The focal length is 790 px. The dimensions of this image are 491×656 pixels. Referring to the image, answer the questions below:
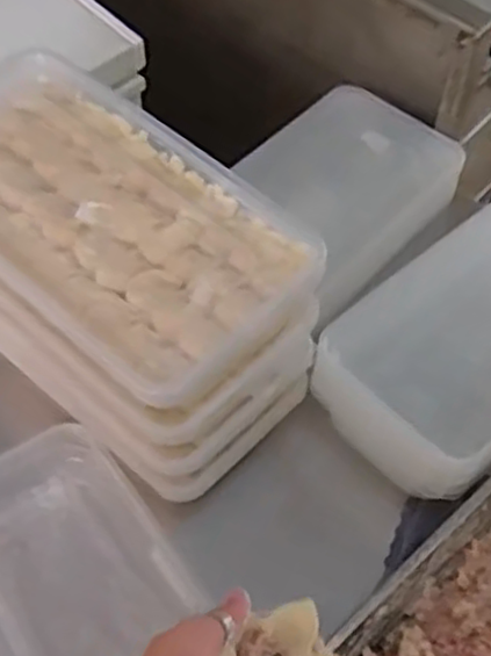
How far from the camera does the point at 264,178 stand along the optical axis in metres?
0.852

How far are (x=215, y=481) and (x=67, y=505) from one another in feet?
0.434

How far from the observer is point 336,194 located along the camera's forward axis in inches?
33.43

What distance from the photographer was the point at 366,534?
2.485 ft

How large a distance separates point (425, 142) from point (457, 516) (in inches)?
18.30

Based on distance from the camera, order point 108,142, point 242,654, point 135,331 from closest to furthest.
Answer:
point 242,654
point 135,331
point 108,142

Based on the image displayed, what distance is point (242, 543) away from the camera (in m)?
0.786

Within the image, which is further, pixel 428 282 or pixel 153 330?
pixel 428 282

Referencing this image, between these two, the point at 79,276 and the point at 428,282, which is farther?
the point at 428,282

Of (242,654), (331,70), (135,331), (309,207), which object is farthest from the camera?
(331,70)

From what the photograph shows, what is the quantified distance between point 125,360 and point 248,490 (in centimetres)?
29.8

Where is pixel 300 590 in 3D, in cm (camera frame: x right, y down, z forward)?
(5.5, 26.5, 77.1)

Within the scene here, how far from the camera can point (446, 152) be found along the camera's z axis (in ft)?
2.983

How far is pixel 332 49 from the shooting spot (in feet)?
3.538

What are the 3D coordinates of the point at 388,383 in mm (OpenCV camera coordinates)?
(125, 50, 692)

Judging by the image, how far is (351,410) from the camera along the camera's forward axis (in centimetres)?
67.2

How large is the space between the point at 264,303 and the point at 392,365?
0.207m

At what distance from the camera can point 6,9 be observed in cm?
122.5

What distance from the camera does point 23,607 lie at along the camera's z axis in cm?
63.5

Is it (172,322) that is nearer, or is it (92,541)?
(172,322)

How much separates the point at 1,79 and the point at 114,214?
0.206 m

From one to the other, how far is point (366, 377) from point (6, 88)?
385 mm

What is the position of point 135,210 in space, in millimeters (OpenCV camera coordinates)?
(-79, -82, 597)
